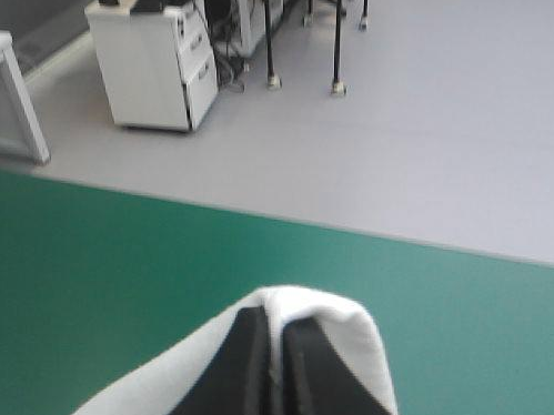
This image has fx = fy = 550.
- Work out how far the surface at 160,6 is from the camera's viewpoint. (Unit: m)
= 2.22
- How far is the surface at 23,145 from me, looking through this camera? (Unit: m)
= 2.40
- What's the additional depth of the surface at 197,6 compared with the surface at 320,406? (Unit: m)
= 2.32
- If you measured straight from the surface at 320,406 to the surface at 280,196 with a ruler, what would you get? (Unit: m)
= 2.07
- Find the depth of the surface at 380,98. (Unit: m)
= 2.75
